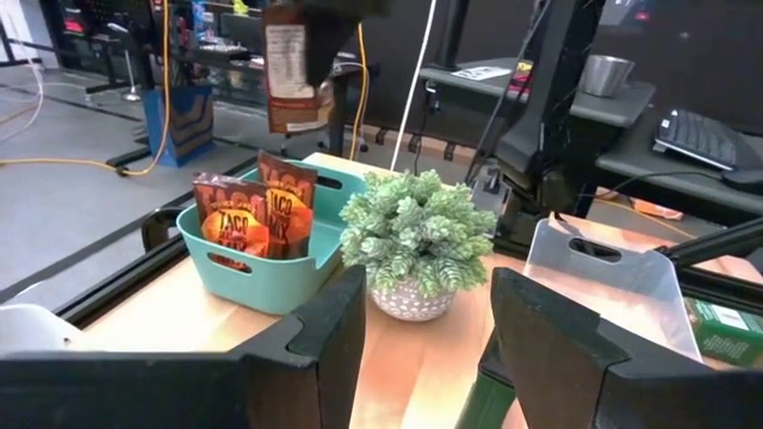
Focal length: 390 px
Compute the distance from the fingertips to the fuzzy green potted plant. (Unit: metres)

Approximately 0.219 metres

